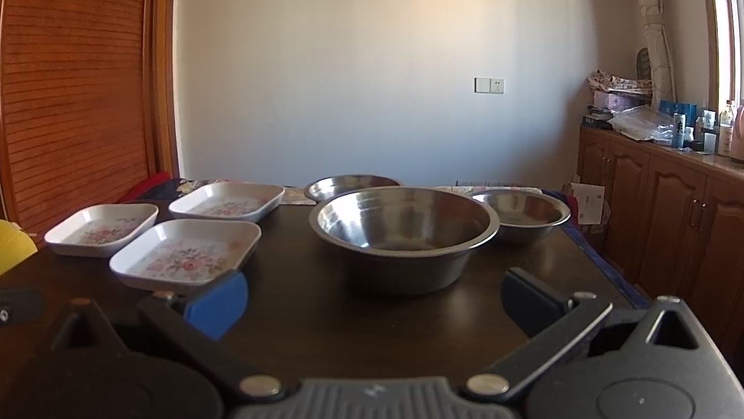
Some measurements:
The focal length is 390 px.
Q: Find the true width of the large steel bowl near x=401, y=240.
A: 12.6 cm
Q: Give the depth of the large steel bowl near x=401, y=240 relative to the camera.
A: 39.9 cm
